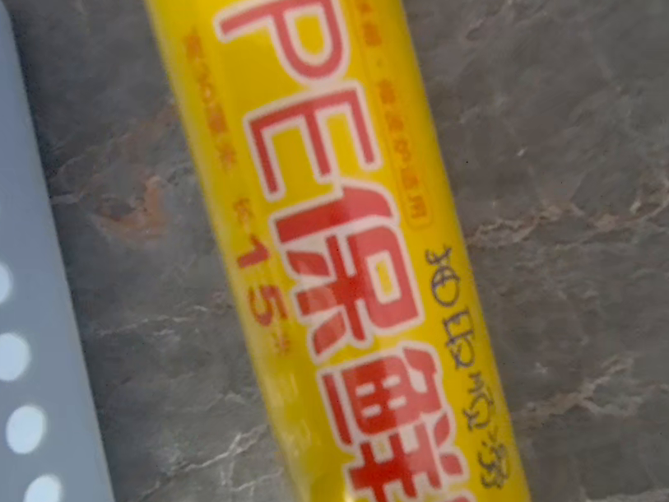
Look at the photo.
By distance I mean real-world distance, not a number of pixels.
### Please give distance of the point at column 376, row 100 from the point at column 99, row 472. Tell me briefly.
Looks like 10.7 centimeters.

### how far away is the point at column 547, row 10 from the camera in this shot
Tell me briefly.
Estimated at 9.9 centimeters.

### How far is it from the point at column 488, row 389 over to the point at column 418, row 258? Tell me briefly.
Approximately 2.3 centimeters.

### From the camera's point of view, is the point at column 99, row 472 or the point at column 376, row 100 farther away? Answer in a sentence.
The point at column 99, row 472 is further away.

